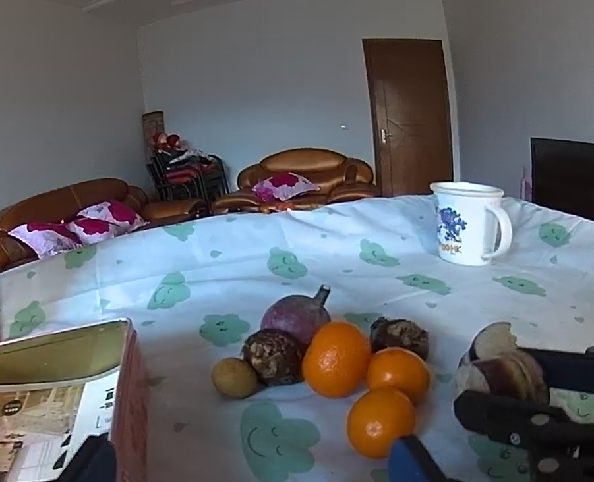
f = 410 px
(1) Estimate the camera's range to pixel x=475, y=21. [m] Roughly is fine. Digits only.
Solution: 3.1
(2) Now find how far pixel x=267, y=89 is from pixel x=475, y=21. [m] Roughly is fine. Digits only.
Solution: 2.3
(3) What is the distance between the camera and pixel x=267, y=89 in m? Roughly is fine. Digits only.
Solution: 4.3
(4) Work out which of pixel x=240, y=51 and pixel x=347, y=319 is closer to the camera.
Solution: pixel x=347, y=319
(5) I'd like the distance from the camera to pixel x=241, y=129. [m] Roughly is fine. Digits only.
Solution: 4.5
